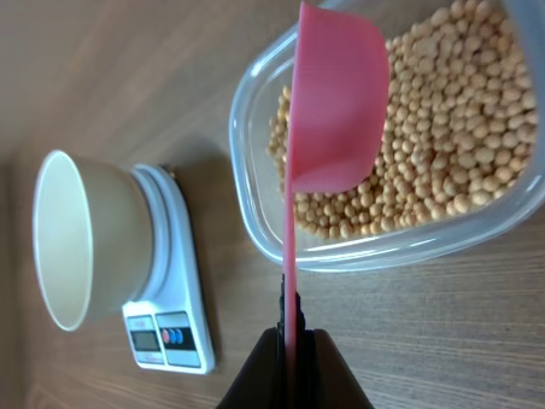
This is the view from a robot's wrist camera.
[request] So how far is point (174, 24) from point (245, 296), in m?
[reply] Roughly 0.290 m in a straight line.
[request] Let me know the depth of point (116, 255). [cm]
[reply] That's 33.5 cm.
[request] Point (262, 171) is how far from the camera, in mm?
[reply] Estimated at 225 mm.
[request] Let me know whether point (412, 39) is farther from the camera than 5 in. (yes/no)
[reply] Yes
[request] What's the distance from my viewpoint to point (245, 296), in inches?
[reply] Approximately 13.4 in.
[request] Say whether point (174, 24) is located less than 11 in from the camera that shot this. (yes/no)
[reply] No
